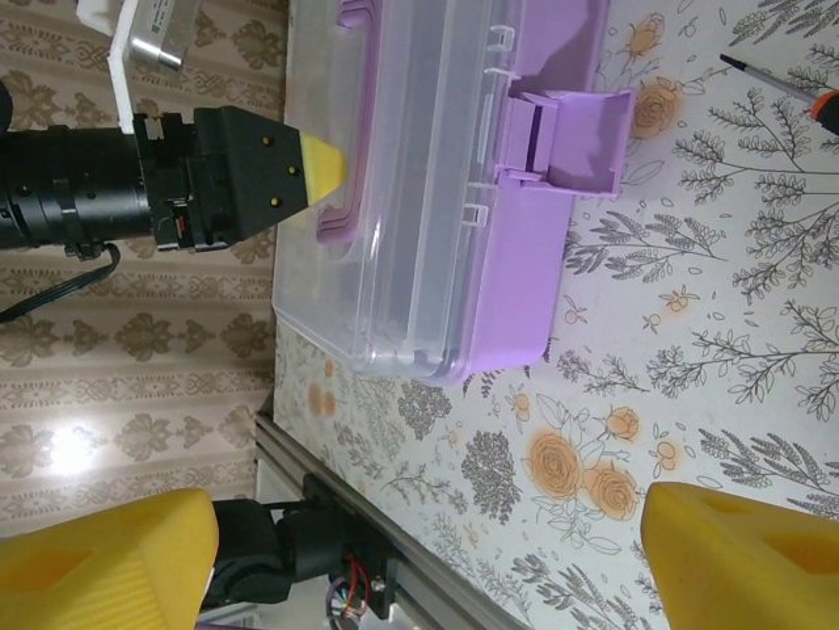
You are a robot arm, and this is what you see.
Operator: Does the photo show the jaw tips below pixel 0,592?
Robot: No.
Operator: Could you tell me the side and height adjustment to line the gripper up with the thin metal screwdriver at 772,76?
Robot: 14.6 cm right and 7.2 cm up should do it.
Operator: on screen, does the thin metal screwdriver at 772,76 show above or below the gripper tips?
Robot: The thin metal screwdriver at 772,76 appears above the gripper tips in the picture.
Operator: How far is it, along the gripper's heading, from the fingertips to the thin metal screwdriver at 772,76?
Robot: Around 16.2 cm forward.
